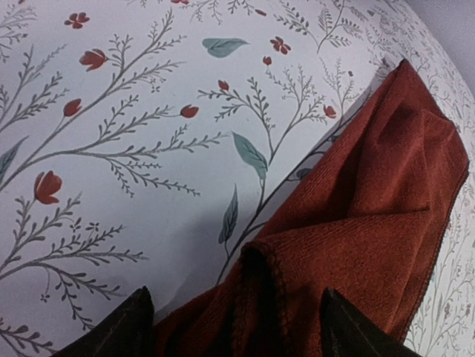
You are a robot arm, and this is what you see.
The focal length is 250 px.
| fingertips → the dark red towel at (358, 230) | 6.5cm |
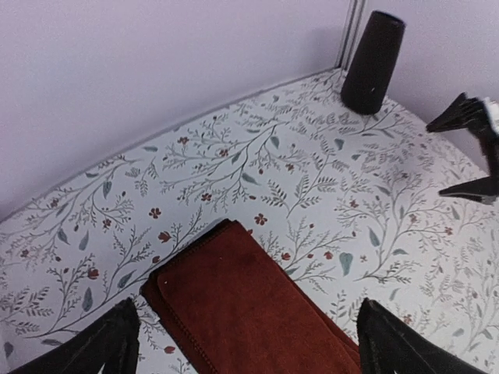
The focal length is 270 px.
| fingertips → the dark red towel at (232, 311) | 18.2cm |
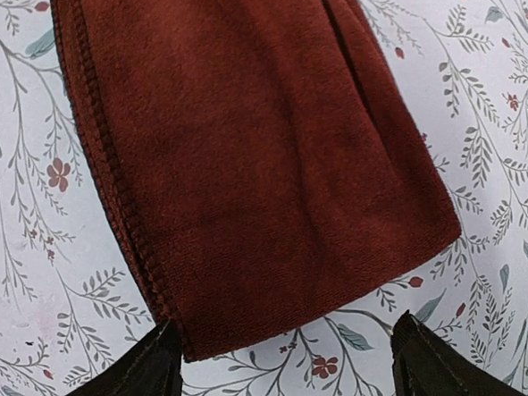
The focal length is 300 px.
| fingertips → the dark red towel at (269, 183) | 5.7cm |
